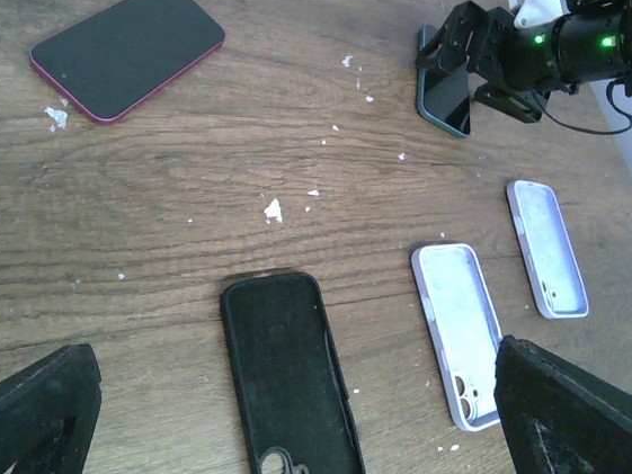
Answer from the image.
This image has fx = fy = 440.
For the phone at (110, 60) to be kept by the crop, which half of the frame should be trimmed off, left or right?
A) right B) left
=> A) right
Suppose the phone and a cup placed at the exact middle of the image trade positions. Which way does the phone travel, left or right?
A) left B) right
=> B) right
